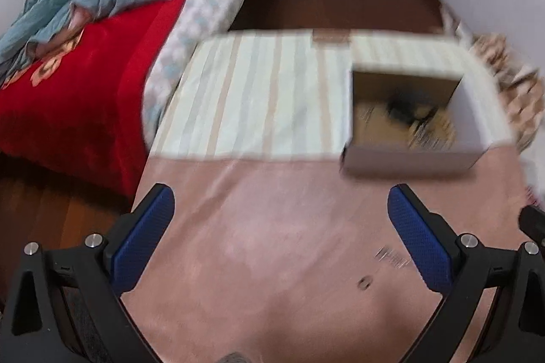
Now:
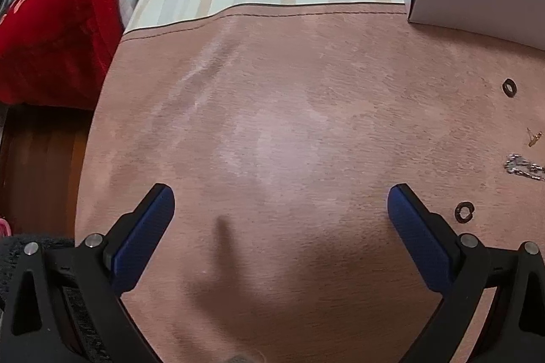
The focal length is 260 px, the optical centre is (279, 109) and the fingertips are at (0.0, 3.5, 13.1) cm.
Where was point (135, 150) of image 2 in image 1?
[166, 243]
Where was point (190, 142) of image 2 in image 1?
[205, 242]
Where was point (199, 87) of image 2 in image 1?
[210, 208]
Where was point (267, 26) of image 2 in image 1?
[253, 173]
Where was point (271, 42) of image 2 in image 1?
[255, 184]
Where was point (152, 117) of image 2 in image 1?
[178, 223]
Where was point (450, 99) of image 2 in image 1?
[359, 221]
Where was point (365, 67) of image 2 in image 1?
[309, 204]
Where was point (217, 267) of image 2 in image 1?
[223, 326]
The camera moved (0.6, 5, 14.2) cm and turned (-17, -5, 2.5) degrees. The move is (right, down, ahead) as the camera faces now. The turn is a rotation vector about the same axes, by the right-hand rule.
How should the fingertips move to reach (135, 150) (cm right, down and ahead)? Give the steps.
Match in image 1: (166, 243)
Lens distortion: too large to triangulate
Depth by eye ≈ 18.1 cm
Right of the camera ≈ -11.4 cm
Down from the camera ≈ 3.2 cm
Offset = (right, down, depth) − fingertips = (-11.4, 3.2, 18.1) − (0.0, 3.5, 13.1) = (-11.4, -0.3, 5.0) cm
Would the fingertips close on that exact spot? no
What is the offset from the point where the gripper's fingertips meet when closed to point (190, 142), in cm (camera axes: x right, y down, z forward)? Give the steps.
Match in image 1: (205, 242)
Lens distortion: too large to triangulate
Depth by eye ≈ 17.4 cm
Right of the camera ≈ -6.3 cm
Down from the camera ≈ 2.3 cm
Offset = (right, down, depth) − fingertips = (-6.3, 2.3, 17.4) − (0.0, 3.5, 13.1) = (-6.3, -1.2, 4.3) cm
Would the fingertips close on that exact spot? no
